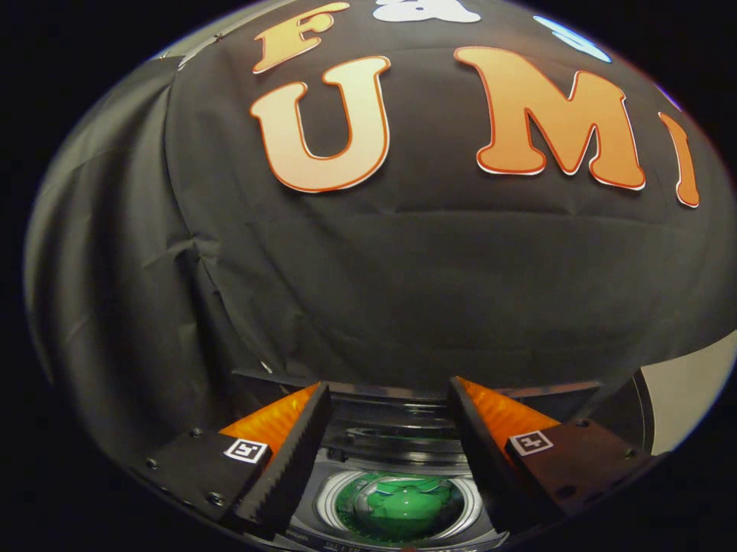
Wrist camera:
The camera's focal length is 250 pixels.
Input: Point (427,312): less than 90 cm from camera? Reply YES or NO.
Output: YES
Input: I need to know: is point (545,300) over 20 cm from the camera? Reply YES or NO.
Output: YES
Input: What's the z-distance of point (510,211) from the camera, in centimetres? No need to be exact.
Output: Somewhere near 36 cm.
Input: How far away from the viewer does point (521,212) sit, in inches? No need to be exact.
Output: Close to 14 in.
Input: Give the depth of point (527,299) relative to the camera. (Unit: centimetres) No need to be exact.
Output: That's 43 cm.
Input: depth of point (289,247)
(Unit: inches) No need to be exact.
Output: It's 22 in away.
